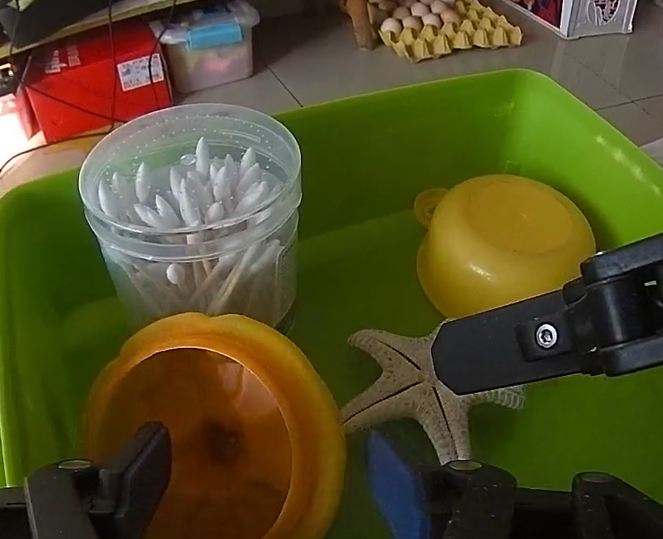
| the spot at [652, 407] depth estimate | 211 mm. |
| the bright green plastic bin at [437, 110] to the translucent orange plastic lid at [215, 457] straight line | 174 mm. |
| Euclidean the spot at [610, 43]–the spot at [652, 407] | 1239 mm. |
